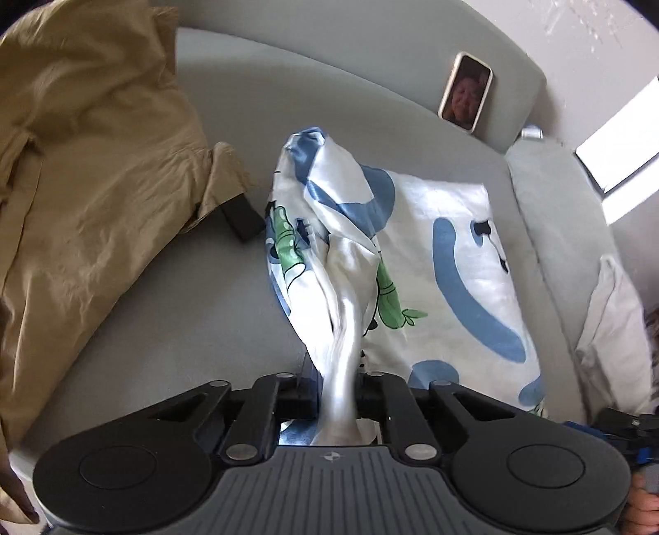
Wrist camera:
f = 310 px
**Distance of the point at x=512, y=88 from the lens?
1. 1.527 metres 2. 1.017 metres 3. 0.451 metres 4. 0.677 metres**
3

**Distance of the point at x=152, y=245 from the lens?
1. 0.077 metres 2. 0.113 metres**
2

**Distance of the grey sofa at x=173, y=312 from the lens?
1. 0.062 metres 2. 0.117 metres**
2

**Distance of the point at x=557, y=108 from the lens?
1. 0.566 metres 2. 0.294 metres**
1

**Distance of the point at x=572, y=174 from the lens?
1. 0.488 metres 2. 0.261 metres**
1

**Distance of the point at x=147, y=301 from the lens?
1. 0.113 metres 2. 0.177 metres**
1

